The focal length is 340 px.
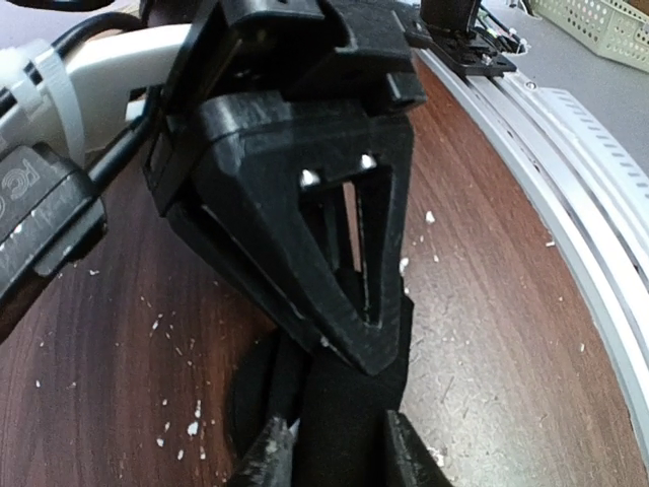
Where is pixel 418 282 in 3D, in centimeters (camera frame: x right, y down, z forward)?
(3.7, 1.3, 14.6)

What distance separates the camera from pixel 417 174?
18.5cm

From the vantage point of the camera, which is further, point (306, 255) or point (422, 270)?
point (422, 270)

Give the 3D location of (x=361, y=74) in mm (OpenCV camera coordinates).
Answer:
(6, -41, 71)

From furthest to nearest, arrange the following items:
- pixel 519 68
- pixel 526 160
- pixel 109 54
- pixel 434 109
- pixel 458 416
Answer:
pixel 519 68, pixel 434 109, pixel 526 160, pixel 458 416, pixel 109 54

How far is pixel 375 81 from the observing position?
79mm

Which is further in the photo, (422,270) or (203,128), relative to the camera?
(422,270)

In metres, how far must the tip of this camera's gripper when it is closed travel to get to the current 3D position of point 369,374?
0.019

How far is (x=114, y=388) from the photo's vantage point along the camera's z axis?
118mm

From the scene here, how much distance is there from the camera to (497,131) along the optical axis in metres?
0.211

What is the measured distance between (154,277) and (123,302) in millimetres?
20

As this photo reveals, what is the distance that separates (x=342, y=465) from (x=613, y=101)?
1.320 feet

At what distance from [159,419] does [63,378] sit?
0.193ft

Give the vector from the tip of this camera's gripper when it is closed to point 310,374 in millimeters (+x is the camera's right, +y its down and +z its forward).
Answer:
(-9, -12, 15)

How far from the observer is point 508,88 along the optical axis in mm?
247

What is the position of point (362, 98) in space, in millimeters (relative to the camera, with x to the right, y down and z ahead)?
(8, -41, 85)

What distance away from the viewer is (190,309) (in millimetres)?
140

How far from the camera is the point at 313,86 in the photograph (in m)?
0.068

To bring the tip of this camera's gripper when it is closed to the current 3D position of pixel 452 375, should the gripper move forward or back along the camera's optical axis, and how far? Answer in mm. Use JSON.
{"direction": "forward", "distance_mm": 28}

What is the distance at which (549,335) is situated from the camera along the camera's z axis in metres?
0.129

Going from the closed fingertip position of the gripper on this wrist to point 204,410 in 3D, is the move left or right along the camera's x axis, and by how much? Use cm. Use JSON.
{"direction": "left", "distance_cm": 5.1}

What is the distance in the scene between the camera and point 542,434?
0.344 ft

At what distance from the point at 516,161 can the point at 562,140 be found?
0.198ft

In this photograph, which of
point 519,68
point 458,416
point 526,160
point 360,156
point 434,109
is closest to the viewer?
point 360,156

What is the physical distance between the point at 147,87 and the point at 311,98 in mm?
44

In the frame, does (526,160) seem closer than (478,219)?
No

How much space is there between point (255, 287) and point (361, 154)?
5.2 centimetres
